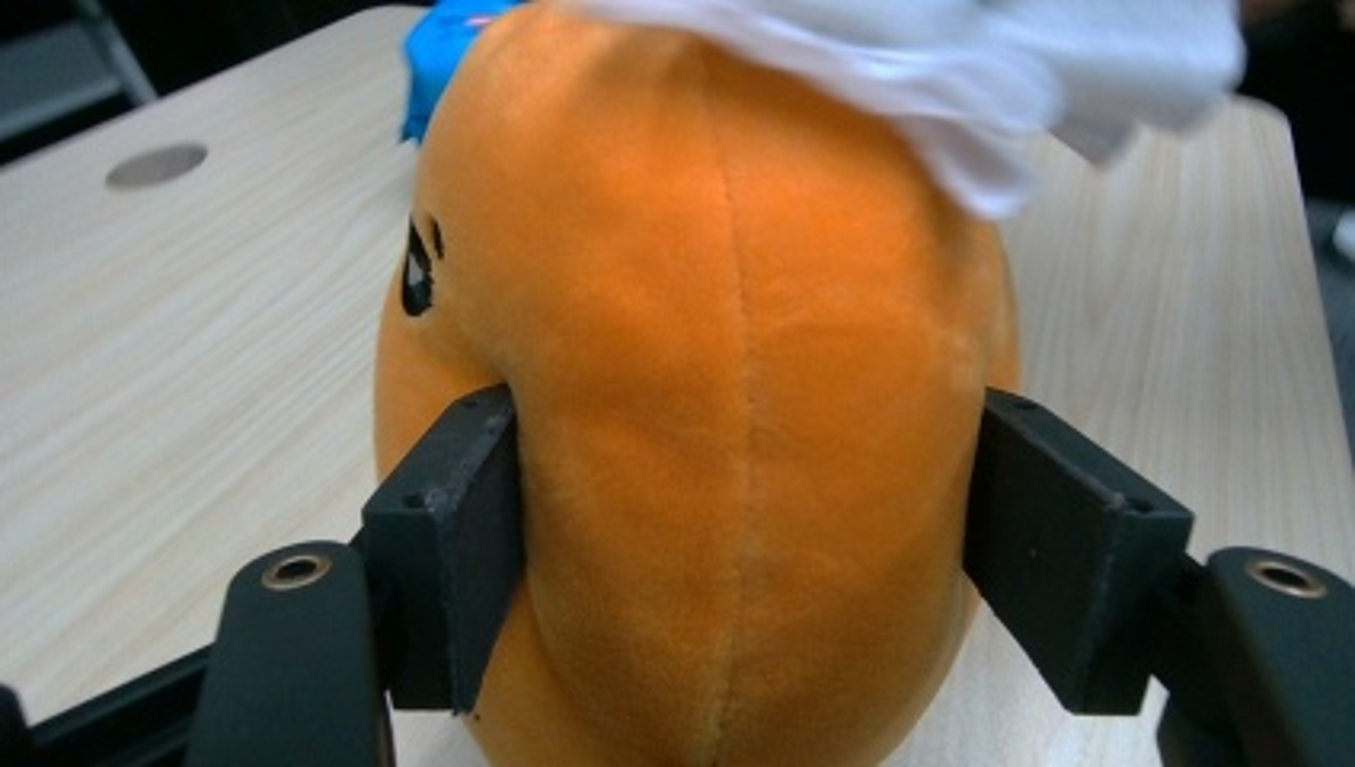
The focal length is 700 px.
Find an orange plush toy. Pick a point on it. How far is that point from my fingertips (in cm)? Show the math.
Where the fingertips would meet: pixel (736, 429), depth ≈ 11.4 cm
Orange plush toy: pixel (704, 260), depth ≈ 6.9 cm
Forward = object depth - fingertip depth = 6.9 - 11.4 = -4.5 cm
Right of the fingertips ≈ -0.7 cm
Down from the fingertips ≈ -2.0 cm
Straight-line distance = sqrt(forward^2 + right^2 + down^2) = sqrt((-4.5)^2 + (-0.7)^2 + (-2.0)^2) = 5.0 cm
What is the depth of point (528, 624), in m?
0.084
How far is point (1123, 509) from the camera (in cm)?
6.8
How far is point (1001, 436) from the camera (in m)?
0.085
